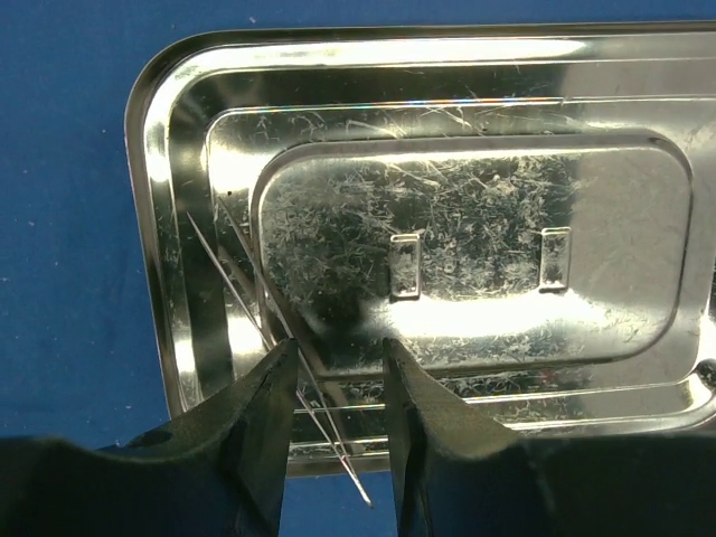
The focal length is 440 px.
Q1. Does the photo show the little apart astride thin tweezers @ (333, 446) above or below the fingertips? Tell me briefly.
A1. In the photo, the little apart astride thin tweezers @ (333, 446) is below the fingertips.

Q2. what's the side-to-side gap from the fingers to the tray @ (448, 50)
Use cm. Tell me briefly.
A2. From here, 3.7 cm to the right.

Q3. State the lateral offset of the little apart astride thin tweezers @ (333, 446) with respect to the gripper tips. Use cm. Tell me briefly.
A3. 0.5 cm to the left.

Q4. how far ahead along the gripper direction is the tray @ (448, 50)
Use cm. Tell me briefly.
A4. Approx. 7.6 cm.

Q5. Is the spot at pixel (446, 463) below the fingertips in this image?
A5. Yes.

